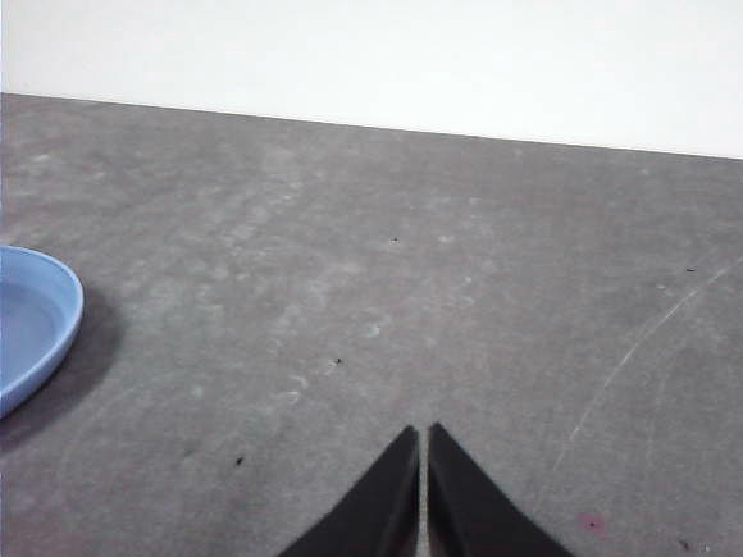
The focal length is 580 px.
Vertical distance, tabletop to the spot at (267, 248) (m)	0.000
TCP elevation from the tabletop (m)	0.118
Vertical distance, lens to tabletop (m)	0.210
